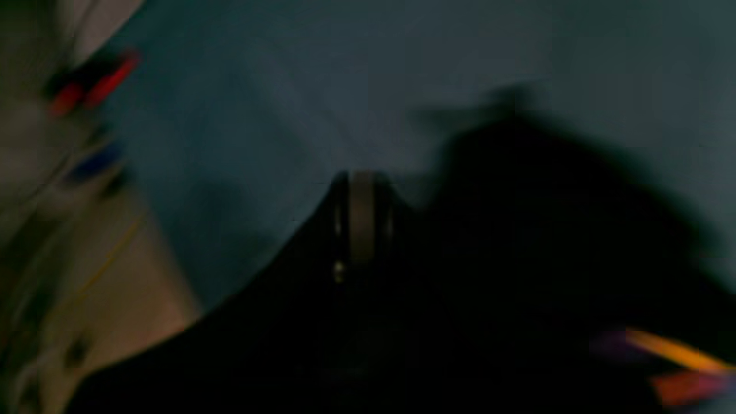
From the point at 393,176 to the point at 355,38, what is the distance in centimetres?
13.4

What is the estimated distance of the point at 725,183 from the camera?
172 millimetres

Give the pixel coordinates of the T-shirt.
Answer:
[546,230]

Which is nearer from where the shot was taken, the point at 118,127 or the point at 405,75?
the point at 405,75

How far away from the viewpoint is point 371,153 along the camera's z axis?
0.244 metres

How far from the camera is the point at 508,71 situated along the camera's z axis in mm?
224

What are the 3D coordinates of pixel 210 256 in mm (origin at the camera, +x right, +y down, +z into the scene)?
(-133, 41, 265)

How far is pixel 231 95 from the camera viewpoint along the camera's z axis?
30.8cm

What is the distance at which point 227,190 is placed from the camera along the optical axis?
28.0cm

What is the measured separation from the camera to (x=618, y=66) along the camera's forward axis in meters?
0.202

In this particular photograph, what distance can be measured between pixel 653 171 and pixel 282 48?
0.305 metres

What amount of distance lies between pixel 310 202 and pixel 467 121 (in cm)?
13.3

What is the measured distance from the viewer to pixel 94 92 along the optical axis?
36.4 centimetres

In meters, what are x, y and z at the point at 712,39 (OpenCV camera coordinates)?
(0.212, -0.103, 0.189)

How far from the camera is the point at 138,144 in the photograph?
1.077 ft

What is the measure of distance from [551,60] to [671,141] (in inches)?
3.47

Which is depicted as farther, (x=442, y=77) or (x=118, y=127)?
(x=118, y=127)
